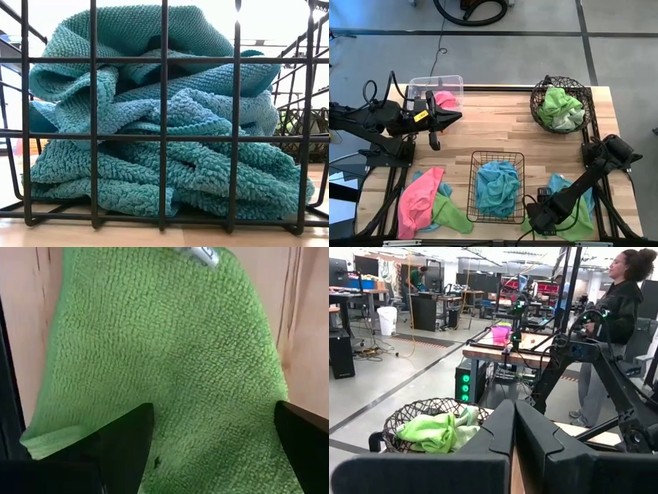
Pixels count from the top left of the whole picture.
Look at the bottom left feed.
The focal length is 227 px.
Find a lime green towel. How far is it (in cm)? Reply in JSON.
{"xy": [172, 352], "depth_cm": 10.2}
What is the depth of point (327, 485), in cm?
7.1
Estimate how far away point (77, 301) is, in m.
0.098
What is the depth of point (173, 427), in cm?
10.8
